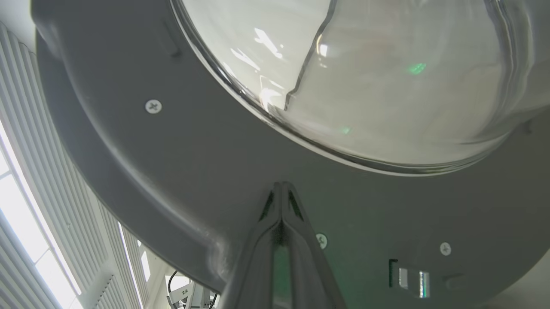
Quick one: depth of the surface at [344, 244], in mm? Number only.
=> 93
